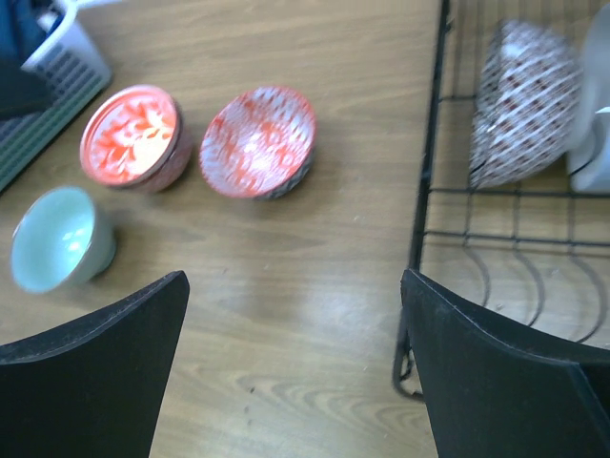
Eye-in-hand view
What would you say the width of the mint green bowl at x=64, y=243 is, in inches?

4.5

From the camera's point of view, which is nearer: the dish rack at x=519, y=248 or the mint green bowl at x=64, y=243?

dish rack

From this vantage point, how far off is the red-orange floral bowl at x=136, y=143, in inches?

17.2

